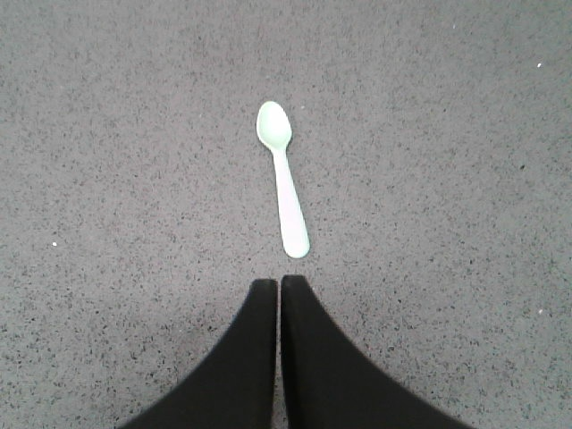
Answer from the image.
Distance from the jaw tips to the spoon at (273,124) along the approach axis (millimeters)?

311 millimeters

